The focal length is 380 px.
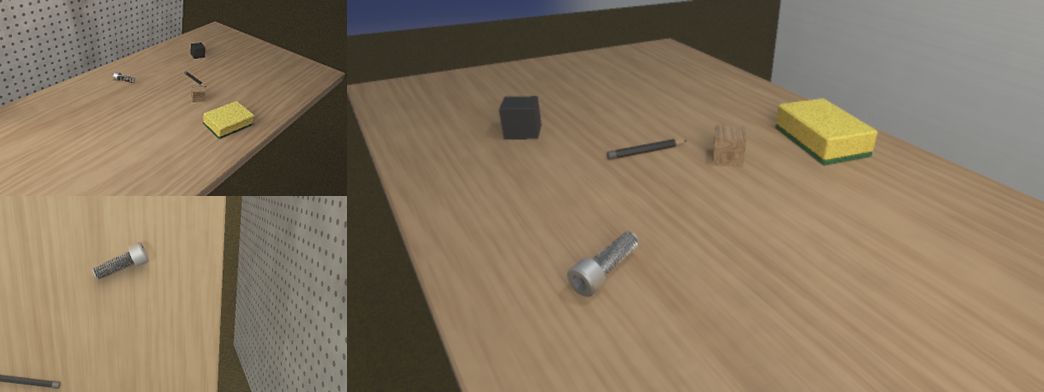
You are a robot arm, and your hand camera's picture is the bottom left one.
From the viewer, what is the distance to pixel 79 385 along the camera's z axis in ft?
1.595

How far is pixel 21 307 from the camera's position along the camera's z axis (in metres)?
0.450

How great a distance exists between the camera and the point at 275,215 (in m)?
0.898

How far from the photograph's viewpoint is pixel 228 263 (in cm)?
136.4

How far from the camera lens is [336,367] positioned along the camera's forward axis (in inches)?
23.01
